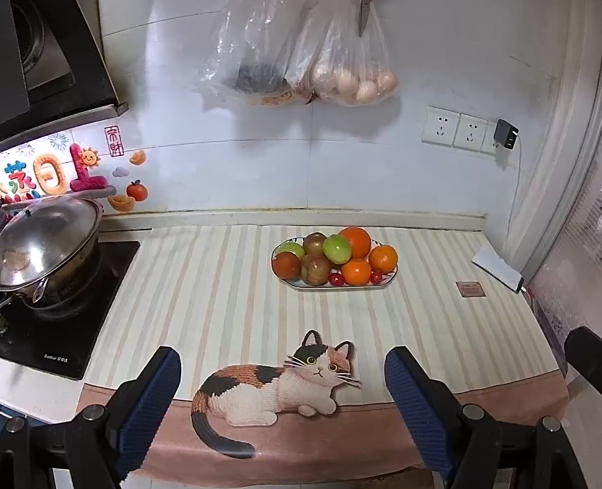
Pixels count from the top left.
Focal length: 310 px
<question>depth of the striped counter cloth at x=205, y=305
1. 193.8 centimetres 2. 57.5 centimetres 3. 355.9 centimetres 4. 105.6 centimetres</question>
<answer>2.</answer>
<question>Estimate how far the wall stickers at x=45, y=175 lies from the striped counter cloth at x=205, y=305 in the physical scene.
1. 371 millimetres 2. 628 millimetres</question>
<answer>2.</answer>
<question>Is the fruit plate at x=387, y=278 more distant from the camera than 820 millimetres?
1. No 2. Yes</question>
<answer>1.</answer>
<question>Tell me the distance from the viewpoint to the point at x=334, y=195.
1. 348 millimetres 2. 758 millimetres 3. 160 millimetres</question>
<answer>2.</answer>
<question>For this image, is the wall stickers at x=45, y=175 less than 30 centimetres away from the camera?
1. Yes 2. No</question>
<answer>2.</answer>
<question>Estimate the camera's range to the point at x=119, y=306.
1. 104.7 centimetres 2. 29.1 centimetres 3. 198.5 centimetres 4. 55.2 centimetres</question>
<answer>4.</answer>
